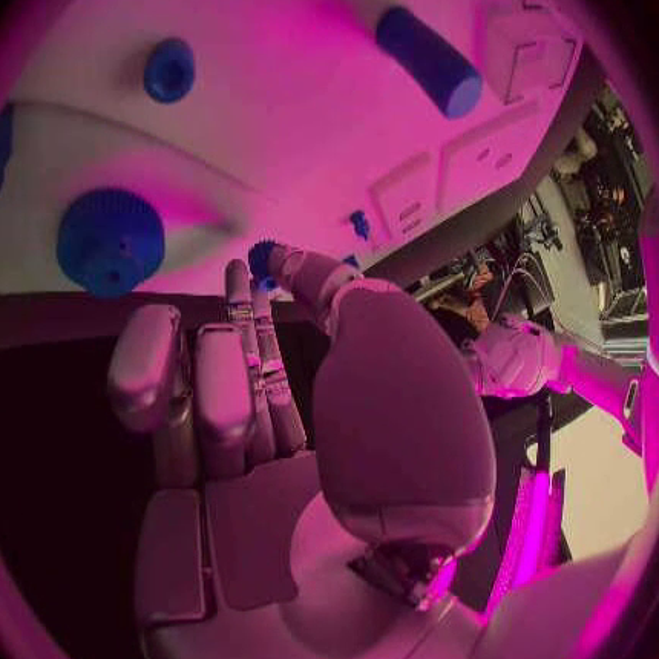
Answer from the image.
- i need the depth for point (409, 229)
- Depth: 22.9 centimeters.
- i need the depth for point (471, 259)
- Depth: 114.5 centimeters.
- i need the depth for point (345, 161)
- Depth: 10.9 centimeters.
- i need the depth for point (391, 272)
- Depth: 40.8 centimeters.
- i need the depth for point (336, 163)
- Depth: 10.7 centimeters.
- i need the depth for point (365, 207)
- Depth: 16.9 centimeters.
